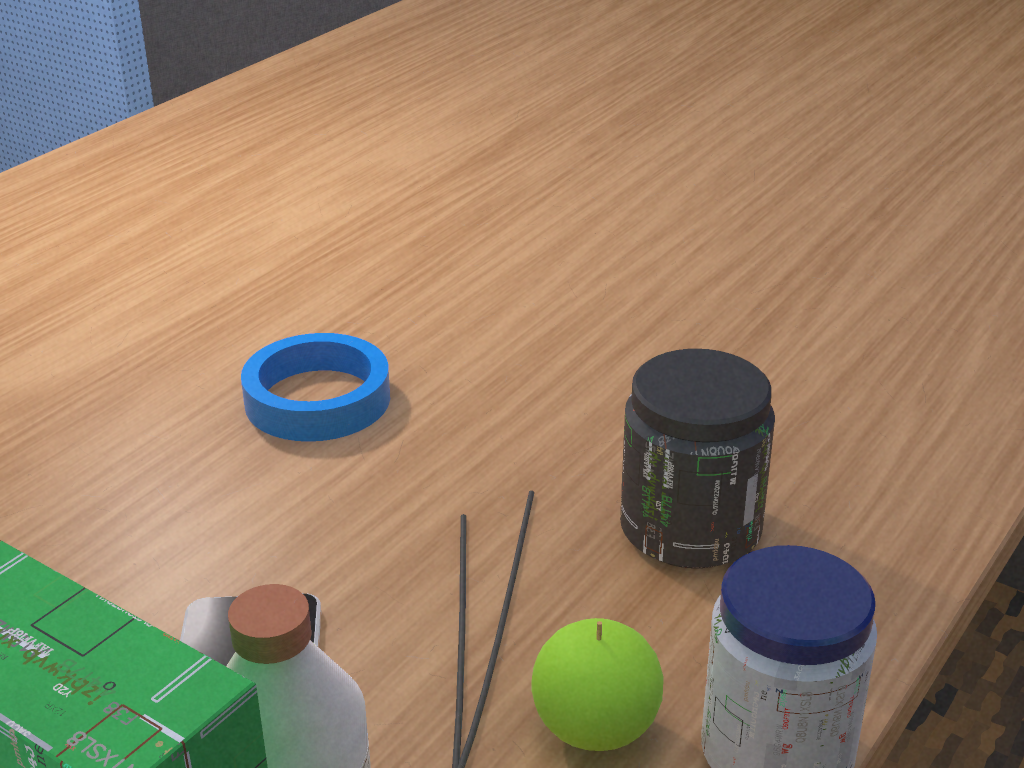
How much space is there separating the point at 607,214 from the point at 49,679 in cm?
83.8

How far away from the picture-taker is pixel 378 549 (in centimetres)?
85.5

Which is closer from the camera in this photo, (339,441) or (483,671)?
(483,671)

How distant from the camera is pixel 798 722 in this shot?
655 mm

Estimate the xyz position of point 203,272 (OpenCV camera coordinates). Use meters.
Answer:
(-0.245, -0.088, 1.147)

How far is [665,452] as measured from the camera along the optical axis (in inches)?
31.29

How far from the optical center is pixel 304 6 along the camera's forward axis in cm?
340.0

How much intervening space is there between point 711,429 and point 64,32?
4.070 feet

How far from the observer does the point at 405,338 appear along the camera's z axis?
1.059 m

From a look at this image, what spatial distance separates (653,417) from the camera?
2.606 feet

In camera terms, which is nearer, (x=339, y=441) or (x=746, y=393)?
(x=746, y=393)

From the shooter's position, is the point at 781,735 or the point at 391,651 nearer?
the point at 781,735

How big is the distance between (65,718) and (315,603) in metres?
0.359

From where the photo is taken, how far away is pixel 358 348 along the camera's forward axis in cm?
100.1

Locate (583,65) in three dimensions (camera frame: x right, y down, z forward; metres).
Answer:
(0.076, -0.337, 1.530)

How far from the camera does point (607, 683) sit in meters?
0.687
